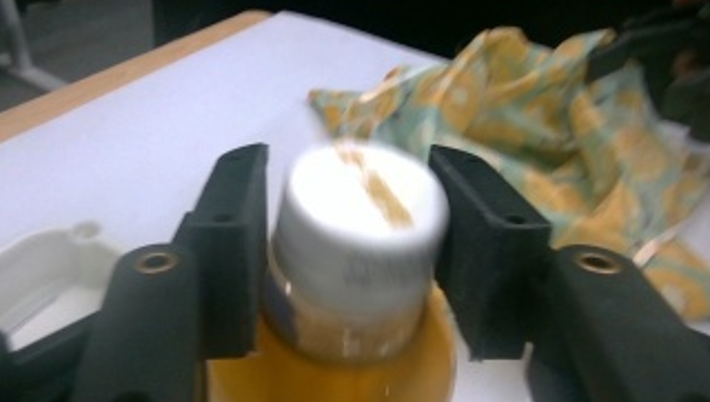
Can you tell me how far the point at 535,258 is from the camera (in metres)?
0.079

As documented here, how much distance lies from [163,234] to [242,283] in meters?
0.239

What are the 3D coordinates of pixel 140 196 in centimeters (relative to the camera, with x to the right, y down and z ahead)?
(-14.7, -0.3, 31.8)

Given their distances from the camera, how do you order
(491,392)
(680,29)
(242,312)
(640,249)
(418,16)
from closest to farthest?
(242,312) → (491,392) → (640,249) → (680,29) → (418,16)

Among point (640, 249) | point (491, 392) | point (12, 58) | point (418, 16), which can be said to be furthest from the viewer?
point (12, 58)

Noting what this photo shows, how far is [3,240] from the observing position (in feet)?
0.878

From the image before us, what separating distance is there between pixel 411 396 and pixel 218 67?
456 mm

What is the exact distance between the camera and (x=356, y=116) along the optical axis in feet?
1.222

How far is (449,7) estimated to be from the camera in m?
1.220

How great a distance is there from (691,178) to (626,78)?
94 millimetres

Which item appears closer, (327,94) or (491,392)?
(491,392)

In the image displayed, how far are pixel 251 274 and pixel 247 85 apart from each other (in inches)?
16.24

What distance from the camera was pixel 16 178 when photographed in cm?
31.0

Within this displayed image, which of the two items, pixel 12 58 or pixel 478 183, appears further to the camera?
pixel 12 58

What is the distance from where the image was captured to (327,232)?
0.265 ft

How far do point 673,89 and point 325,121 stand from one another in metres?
0.258

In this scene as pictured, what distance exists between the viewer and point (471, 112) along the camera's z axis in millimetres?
332

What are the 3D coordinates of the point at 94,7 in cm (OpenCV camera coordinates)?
(-124.6, -92.4, 219.2)

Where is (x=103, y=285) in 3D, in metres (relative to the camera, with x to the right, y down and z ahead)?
(-0.136, 0.045, 0.248)

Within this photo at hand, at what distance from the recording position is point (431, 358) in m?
0.094

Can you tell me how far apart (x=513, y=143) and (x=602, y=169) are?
8.3cm

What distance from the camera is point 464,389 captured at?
9.92 inches
